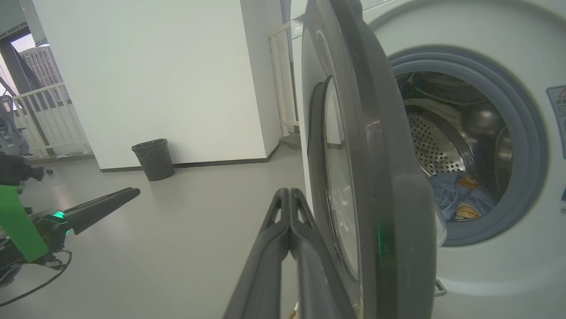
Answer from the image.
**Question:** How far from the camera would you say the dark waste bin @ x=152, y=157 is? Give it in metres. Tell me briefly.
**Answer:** Somewhere near 1.69 m.

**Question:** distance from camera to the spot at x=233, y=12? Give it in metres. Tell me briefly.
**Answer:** It's roughly 1.40 m from the lens.

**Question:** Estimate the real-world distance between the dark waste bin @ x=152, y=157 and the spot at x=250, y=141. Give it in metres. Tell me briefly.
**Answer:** I'd say 0.76 m.

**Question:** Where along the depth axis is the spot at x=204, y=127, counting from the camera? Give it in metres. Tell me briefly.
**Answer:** 1.76 m from the camera.

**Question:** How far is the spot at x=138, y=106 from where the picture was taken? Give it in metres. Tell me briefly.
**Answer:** Close to 1.76 m.

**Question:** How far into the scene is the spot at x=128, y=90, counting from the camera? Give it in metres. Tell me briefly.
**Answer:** Approximately 1.71 m.

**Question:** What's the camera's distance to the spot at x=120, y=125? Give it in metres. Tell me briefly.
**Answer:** Close to 1.86 m.

